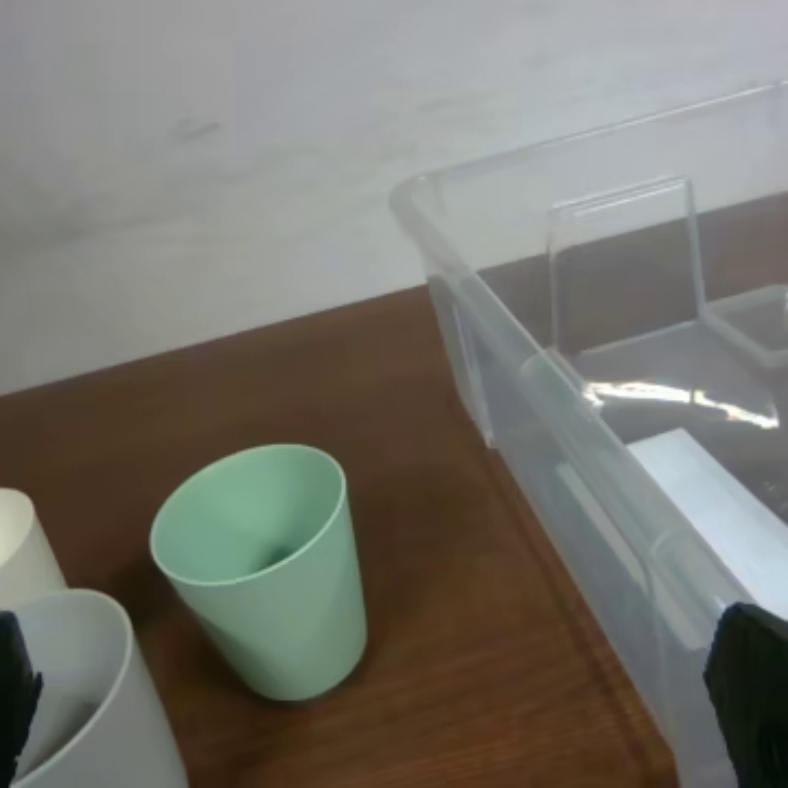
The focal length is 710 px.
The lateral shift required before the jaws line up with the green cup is 5.5 cm to the left.
